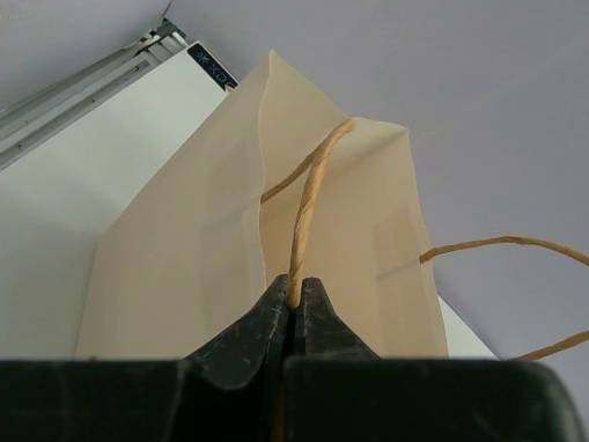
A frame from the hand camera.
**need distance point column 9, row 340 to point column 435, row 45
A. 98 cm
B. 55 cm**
B

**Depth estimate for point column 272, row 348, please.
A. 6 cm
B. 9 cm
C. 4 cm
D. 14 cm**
B

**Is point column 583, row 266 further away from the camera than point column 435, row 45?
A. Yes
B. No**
A

